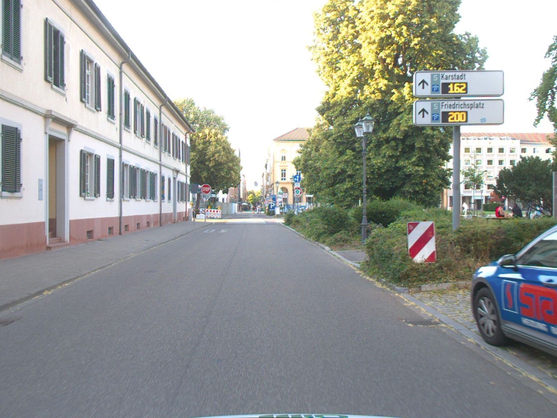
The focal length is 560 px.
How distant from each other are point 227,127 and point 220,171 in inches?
315

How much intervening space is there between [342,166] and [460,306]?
33015mm

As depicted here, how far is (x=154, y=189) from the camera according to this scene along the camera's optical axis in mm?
35330

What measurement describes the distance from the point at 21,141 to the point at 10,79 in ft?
5.23

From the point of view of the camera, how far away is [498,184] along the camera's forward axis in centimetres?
4861

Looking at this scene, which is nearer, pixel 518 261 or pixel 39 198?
pixel 518 261

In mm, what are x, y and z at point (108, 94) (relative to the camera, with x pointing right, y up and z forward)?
(-7446, 4794, 24576)

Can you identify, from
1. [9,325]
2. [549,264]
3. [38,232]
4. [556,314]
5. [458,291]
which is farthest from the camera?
[38,232]

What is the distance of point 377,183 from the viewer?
136 ft

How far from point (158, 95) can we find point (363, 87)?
15.7 meters

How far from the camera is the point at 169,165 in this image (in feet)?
136

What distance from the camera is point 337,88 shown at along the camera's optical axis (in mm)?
45160

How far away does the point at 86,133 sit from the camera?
2093cm

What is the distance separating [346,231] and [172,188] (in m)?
24.7

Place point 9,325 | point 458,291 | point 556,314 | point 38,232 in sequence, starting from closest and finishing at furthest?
point 556,314
point 9,325
point 458,291
point 38,232

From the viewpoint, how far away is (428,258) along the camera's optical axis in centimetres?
1071

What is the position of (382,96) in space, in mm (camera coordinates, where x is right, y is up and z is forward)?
(7648, 7926, 41526)

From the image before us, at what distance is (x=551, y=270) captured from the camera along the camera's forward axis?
530 cm

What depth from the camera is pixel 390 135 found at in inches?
1602

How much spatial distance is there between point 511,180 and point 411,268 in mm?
39966

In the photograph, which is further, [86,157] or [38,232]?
[86,157]

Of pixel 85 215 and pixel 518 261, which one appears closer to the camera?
pixel 518 261

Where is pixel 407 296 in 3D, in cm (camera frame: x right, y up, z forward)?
(227, -146, 991)
